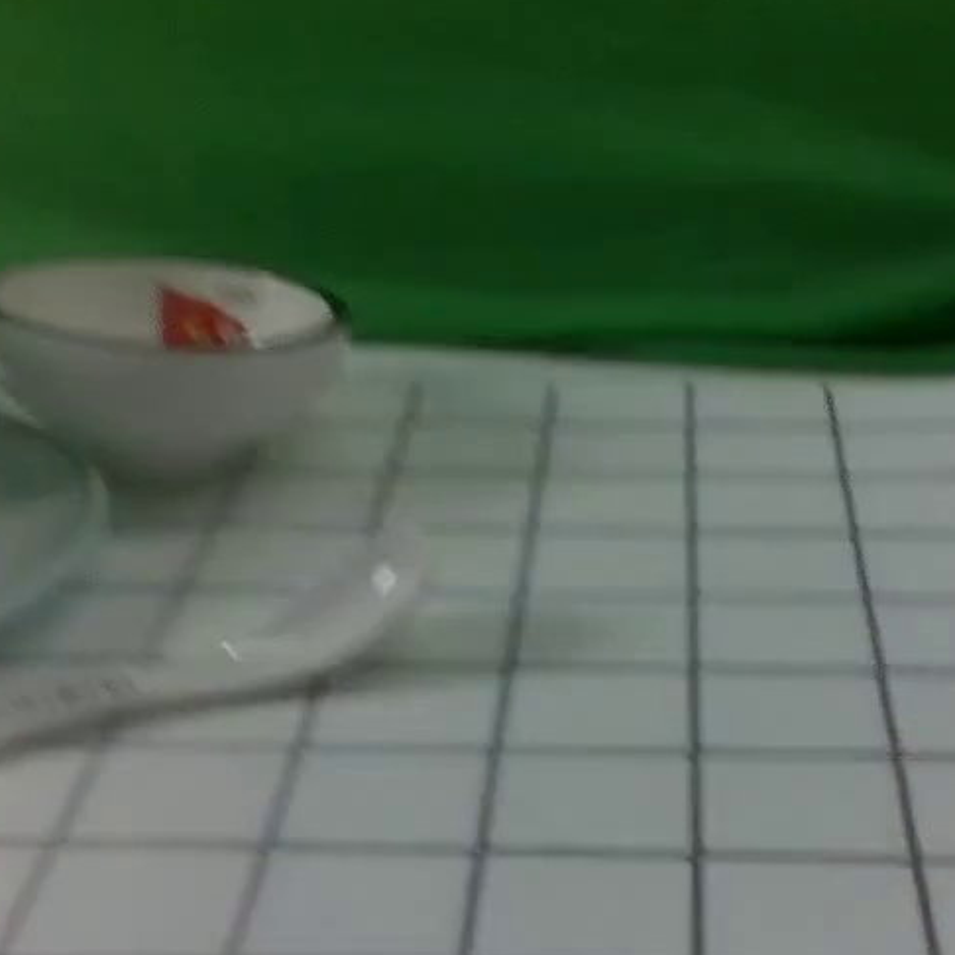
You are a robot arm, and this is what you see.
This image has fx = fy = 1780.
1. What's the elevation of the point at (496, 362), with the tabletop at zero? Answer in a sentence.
It's 0.0 centimeters up.
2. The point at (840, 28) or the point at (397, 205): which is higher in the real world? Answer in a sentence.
The point at (840, 28) is higher.
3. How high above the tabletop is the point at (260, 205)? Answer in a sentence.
Its height is 3.2 centimeters.
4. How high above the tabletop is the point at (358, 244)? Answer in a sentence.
It's 2.0 centimeters up.
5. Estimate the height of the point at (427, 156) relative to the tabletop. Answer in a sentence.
Its height is 5.2 centimeters.
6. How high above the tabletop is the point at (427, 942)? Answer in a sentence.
It's 0.0 centimeters up.
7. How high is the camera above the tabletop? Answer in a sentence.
The camera is at 23.7 centimeters.
